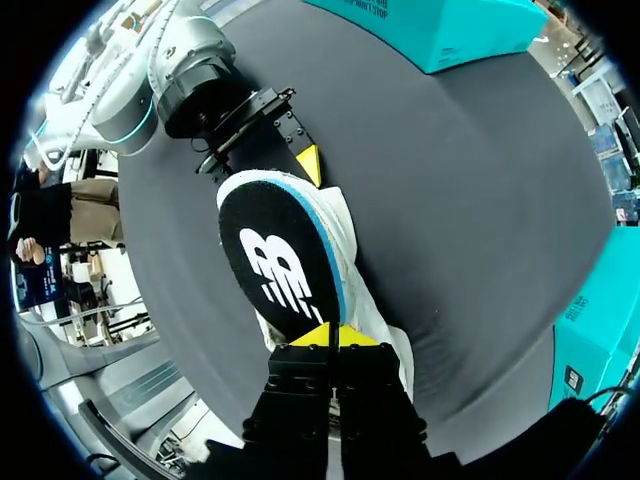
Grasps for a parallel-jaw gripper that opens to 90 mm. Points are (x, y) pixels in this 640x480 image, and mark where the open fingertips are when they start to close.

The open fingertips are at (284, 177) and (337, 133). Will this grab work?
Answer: Yes

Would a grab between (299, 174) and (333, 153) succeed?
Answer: Yes

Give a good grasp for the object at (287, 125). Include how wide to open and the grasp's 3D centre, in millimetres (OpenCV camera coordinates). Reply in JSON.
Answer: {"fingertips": [[291, 165], [328, 142]], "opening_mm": 44, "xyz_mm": [-26, -92, 195]}

